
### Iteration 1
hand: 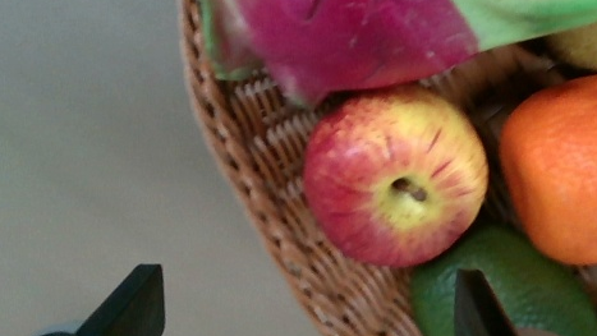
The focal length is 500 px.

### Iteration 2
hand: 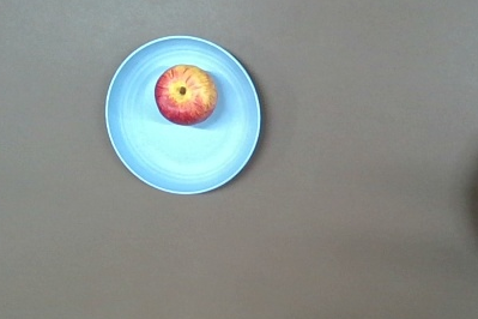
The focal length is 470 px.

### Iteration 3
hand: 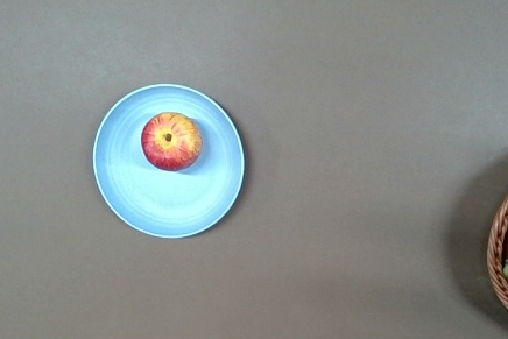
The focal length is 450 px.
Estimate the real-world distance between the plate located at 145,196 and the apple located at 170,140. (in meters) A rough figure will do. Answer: 0.10 m.
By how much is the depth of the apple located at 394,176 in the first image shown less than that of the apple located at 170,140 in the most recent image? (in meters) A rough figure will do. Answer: 0.37 m.
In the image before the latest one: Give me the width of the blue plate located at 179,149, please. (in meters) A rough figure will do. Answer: 0.20 m.
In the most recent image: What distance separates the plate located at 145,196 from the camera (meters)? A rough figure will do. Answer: 0.61 m.
